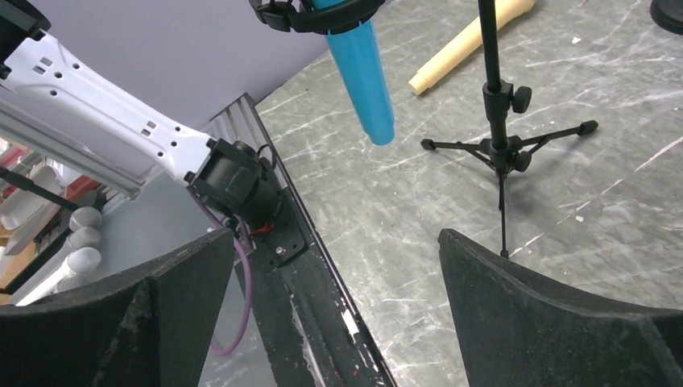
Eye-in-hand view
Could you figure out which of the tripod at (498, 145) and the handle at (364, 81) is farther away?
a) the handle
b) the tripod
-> b)
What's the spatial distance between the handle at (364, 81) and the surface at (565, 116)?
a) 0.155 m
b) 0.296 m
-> b)
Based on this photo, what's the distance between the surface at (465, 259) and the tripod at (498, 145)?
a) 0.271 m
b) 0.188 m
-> a)
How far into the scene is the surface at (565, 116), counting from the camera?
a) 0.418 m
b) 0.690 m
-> a)
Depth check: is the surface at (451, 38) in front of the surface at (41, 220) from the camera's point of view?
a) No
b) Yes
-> b)
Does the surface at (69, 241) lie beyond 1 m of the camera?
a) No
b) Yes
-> a)
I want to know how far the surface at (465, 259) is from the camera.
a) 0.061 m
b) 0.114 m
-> b)
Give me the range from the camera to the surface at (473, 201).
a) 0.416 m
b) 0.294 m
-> a)
